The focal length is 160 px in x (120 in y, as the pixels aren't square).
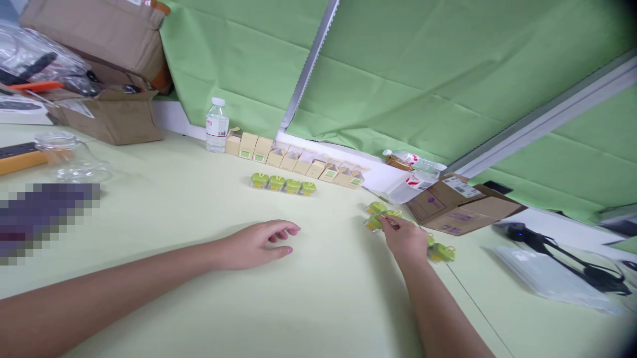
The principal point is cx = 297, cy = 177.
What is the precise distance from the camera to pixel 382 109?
20.57 inches

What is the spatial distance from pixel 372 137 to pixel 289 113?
0.344 m

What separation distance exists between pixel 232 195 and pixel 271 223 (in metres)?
0.179

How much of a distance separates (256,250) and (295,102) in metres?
0.567

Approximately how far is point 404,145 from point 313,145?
38.2 cm

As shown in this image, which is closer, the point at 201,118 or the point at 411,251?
the point at 411,251

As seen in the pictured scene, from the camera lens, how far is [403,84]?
0.458 m

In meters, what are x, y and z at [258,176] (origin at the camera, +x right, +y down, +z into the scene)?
(-0.106, -0.003, 0.428)

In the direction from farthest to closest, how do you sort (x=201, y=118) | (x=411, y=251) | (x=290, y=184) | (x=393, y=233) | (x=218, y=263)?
(x=201, y=118), (x=290, y=184), (x=393, y=233), (x=411, y=251), (x=218, y=263)

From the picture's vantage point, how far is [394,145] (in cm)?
63.1

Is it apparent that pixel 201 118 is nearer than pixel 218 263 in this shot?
No

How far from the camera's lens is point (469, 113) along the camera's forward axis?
0.506 metres

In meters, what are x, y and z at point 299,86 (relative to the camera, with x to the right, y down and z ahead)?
(0.006, -0.362, 0.469)

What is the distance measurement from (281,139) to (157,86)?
1.295 feet

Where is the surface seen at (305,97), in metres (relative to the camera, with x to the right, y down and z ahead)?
(0.027, -0.358, 0.530)

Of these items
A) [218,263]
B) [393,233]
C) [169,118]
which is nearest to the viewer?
[218,263]

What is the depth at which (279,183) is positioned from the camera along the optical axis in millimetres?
438

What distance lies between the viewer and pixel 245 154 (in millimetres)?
558

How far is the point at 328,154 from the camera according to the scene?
1.831ft

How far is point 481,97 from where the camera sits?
0.461 meters

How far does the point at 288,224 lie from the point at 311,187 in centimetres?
19.7

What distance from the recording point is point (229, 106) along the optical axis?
1.686ft
